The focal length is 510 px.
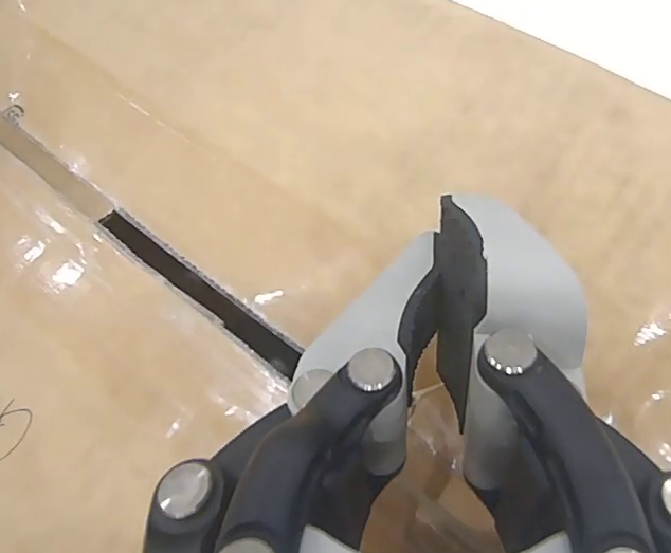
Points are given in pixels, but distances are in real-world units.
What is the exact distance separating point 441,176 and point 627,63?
26.1 cm

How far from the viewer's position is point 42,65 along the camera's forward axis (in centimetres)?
19.7

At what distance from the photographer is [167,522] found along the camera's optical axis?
7.4cm

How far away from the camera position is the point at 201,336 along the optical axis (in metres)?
0.134

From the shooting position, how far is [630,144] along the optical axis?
0.399ft

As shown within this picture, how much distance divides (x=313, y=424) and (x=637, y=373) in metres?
0.077

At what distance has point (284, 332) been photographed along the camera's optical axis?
12.8 centimetres

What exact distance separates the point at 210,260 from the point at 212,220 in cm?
1.3

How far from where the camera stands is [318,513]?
0.243ft

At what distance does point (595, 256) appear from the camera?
0.117m

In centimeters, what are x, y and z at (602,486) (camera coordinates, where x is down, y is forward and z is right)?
(2.8, 6.2, 3.4)

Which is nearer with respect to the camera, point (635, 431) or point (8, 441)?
point (635, 431)

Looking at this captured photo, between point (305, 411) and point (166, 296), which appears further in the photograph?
point (166, 296)

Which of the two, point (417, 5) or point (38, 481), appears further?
point (417, 5)

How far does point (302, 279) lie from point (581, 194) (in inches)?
2.97

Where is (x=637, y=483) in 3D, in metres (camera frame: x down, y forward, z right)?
(0.030, 0.066, 0.041)

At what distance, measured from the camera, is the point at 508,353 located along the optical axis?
0.078 metres

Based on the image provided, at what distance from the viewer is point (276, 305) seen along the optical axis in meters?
0.131

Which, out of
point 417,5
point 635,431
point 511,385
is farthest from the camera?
point 417,5

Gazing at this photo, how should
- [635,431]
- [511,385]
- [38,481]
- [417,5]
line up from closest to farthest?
[511,385]
[635,431]
[38,481]
[417,5]

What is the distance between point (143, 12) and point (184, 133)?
0.062 m

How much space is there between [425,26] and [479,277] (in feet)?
0.343

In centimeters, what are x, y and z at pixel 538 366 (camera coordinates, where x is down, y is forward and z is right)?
(1.4, 7.6, 3.0)
